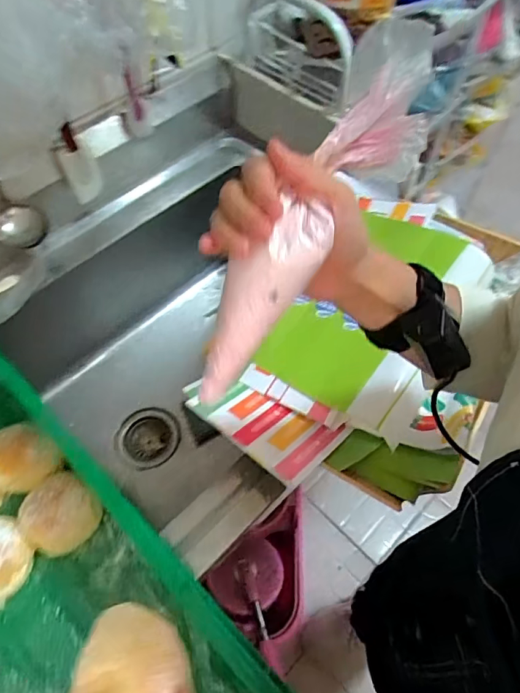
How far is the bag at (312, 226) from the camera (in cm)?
35.1
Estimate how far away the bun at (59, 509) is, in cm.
53.3
